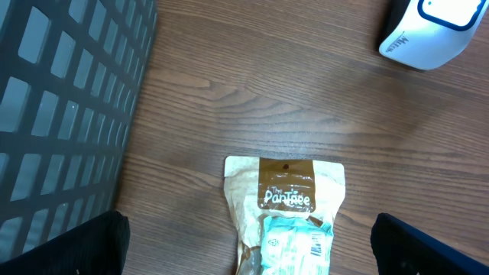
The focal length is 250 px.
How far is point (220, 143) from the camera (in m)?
0.33
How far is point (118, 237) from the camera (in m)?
0.09
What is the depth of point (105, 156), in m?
0.24
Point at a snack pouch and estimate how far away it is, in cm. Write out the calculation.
Position in the image: (284, 194)
Edge pixels: (231, 215), (333, 219)
Size in pixels = sqrt((333 - 231)**2 + (219 - 215)**2) = 102 px
Physical size ~ 12.4 cm
Depth = focal length * physical size / size in pixels = 250 * 12.4 / 102 = 30.4 cm
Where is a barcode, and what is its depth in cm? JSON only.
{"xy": [316, 249], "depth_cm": 26.8}
